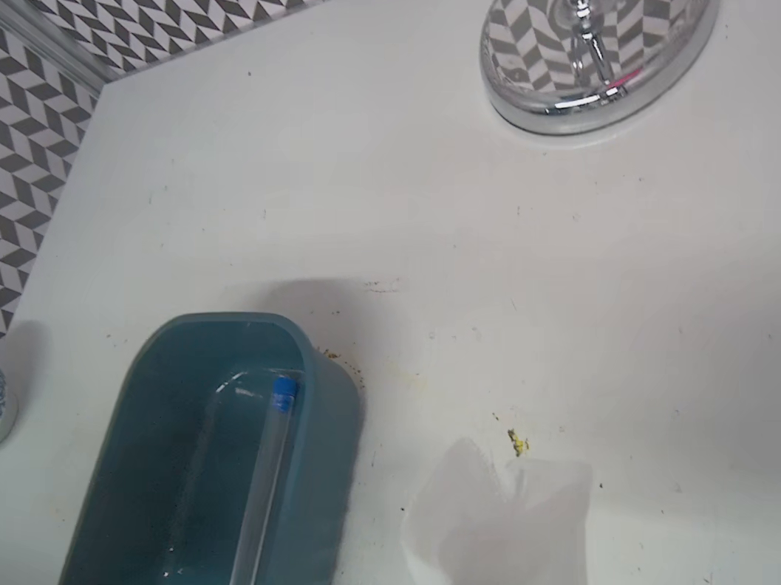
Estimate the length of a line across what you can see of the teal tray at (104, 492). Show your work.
Actual span ≈ 16.1 cm
Opposite edges: (78, 521), (333, 578)
Span in pixels = √((333 - 78)² + (578 - 521)²) = 261 px
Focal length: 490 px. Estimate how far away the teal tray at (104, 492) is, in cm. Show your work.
Distance from the camera = focal length · actual span / span in pixels = 490 · 16.1 / 261 = 30.2 cm
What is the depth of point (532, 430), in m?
0.262
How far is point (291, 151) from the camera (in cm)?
43.3
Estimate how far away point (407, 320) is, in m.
0.319
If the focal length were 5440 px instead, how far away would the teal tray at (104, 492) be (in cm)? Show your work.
Distance from the camera = focal length · actual span / span in pixels = 5440 · 16.1 / 261 = 335.6 cm
